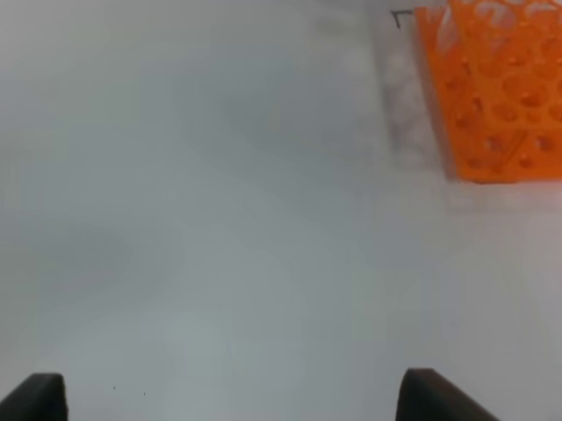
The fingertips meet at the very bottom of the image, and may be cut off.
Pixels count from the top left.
Query: Where does the rack located at column 502, row 88 sit, left or right, with respect to the gripper?
Result: right
Query: Need depth of the rack located at column 502, row 88 from the camera. Answer in centimetres.
Result: approximately 41.0 cm
Query: My hand camera: how far up or down to the rack located at column 502, row 88 from my aim? Answer in centimetres.
Result: up: 1.0 cm
